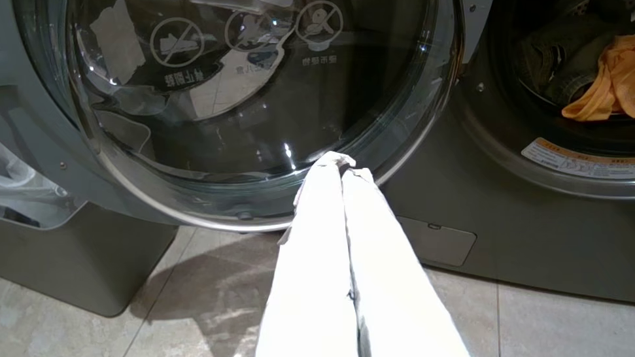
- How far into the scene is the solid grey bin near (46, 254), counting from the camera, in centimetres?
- 66.6 centimetres
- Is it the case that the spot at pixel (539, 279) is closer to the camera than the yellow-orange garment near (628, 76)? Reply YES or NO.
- NO
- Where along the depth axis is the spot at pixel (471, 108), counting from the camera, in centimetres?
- 67.7 centimetres
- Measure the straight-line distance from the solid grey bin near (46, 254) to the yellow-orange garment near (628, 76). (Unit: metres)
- 0.966 metres
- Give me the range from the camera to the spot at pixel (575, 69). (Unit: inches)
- 28.5 inches
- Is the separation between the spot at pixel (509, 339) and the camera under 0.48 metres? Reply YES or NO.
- NO
